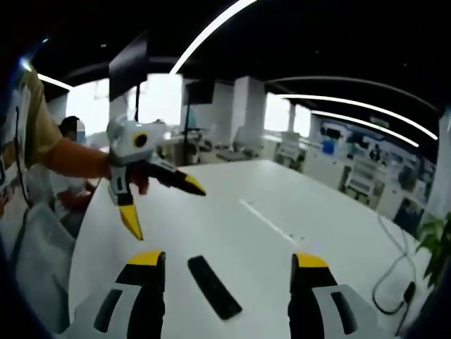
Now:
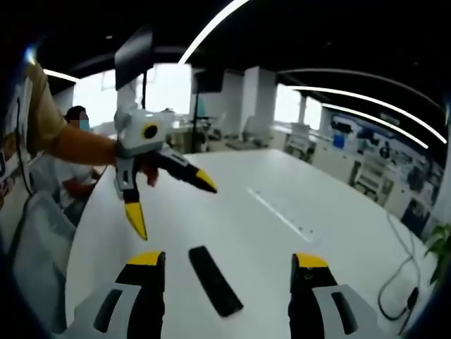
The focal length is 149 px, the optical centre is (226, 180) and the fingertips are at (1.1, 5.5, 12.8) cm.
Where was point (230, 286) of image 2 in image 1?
[229, 292]
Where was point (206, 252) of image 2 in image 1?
[204, 261]
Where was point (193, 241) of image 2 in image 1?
[190, 250]
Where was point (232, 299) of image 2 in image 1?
[231, 303]
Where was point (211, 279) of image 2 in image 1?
[210, 286]
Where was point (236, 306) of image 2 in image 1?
[235, 309]
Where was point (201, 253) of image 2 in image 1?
[200, 263]
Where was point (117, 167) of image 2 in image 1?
[111, 174]
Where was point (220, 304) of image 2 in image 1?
[219, 308]
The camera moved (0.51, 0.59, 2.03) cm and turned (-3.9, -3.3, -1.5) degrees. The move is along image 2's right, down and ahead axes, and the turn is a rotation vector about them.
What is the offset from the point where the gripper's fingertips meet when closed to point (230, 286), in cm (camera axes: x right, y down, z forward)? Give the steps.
In image 1: (229, 292)
Lens distortion: too large to triangulate
Depth by eye ~ 20.8 cm
Right of the camera ~ 0.7 cm
Down from the camera ~ 18.0 cm
Offset = (right, down, depth) - fingertips = (0.7, 18.0, 20.8) - (1.1, 5.5, 12.8) = (-0.4, 12.5, 8.0) cm
Between the fingers? no
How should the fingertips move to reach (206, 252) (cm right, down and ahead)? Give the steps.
In image 1: (204, 261)
Lens distortion: too large to triangulate
Depth by eye ~ 26.9 cm
Right of the camera ~ -4.0 cm
Down from the camera ~ 14.1 cm
Offset = (right, down, depth) - fingertips = (-4.0, 14.1, 26.9) - (1.1, 5.5, 12.8) = (-5.1, 8.6, 14.1) cm
Between the fingers? no
